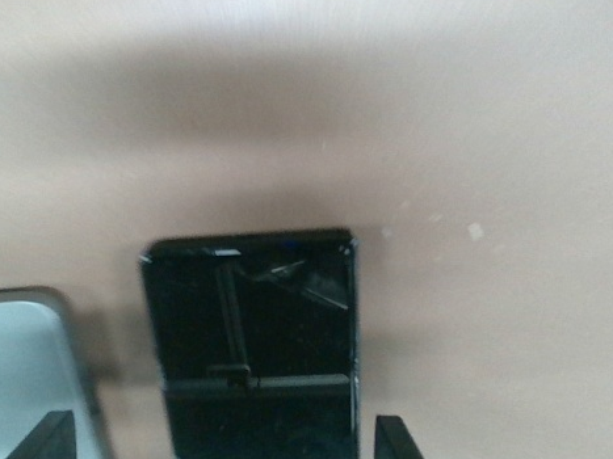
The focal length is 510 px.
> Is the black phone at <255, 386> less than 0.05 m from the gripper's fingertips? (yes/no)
yes
